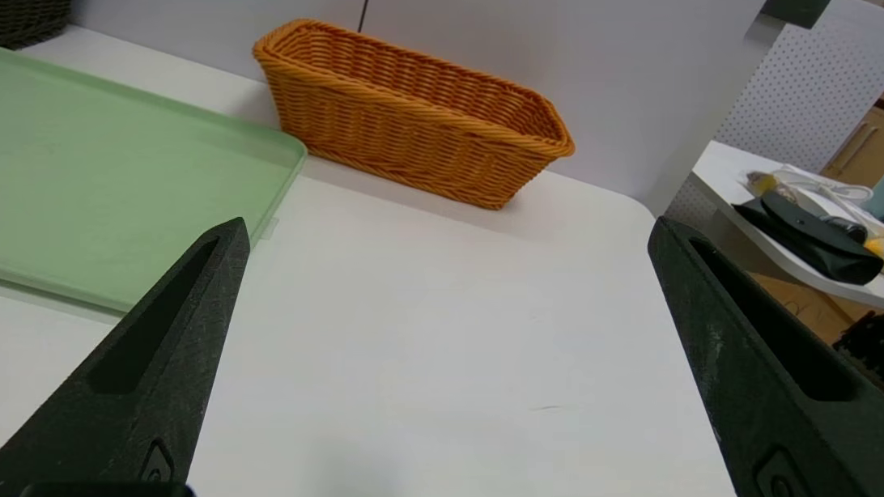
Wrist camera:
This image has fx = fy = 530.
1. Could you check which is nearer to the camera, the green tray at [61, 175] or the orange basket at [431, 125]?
the green tray
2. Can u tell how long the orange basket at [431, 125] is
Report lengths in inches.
roughly 10.0 inches
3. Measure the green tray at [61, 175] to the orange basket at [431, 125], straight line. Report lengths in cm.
roughly 28.0 centimeters
